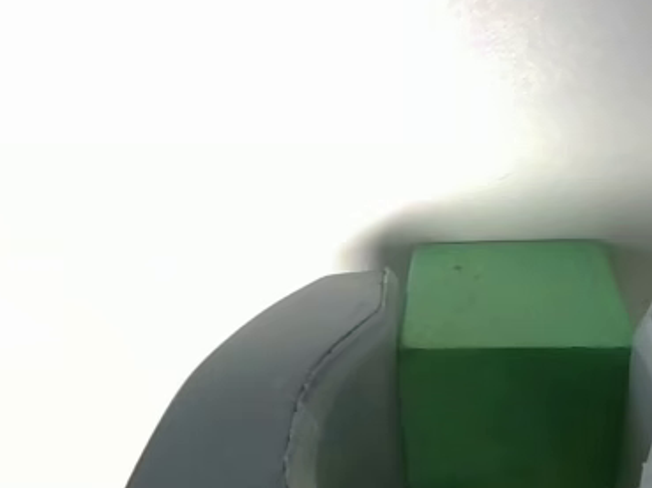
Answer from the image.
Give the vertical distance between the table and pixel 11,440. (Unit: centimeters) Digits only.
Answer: 0.0
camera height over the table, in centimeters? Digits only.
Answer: 13.6
